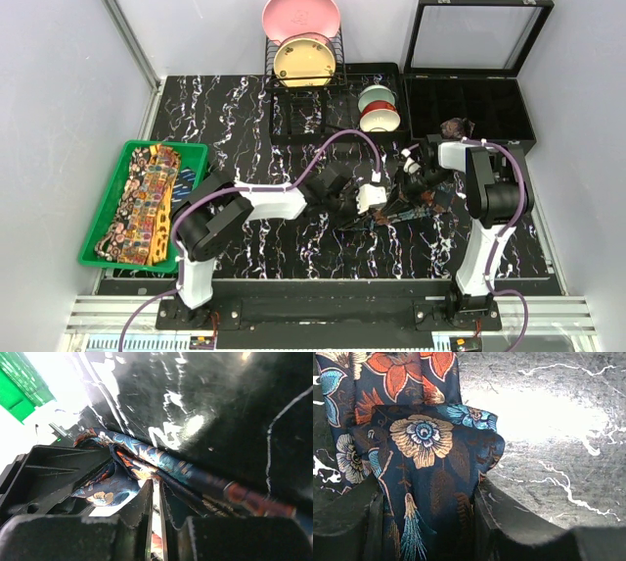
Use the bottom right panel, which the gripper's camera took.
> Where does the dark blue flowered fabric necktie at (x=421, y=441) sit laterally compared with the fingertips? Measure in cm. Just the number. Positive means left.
0.4
